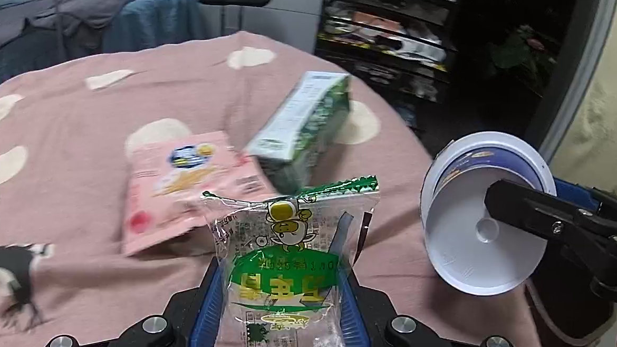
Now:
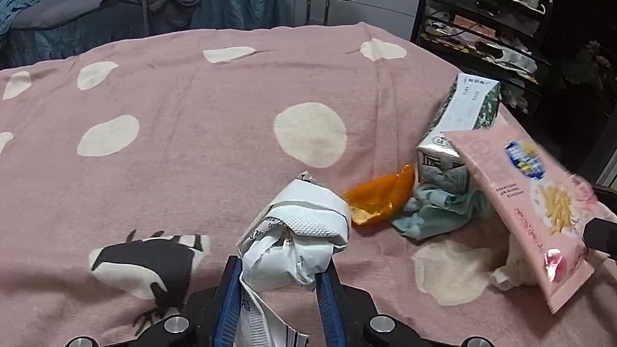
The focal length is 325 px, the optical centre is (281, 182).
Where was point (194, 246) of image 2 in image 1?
[40, 252]
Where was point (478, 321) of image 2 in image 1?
hidden
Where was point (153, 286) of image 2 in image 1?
[10, 284]
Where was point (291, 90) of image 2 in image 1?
[150, 109]
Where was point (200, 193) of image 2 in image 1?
[58, 210]
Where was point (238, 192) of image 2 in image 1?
[86, 207]
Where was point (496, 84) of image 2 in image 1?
[343, 77]
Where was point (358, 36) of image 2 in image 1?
[230, 46]
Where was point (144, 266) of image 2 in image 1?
[5, 268]
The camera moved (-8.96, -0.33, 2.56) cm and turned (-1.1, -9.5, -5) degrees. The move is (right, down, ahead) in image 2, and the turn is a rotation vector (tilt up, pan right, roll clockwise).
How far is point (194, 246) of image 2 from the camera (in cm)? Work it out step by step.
Same point in image 1: (40, 252)
Lens distortion: too large to triangulate
Depth ≈ 17.2 cm
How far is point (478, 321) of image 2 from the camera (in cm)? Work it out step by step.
Same point in image 1: hidden, so can't triangulate
Depth ≈ 14.7 cm
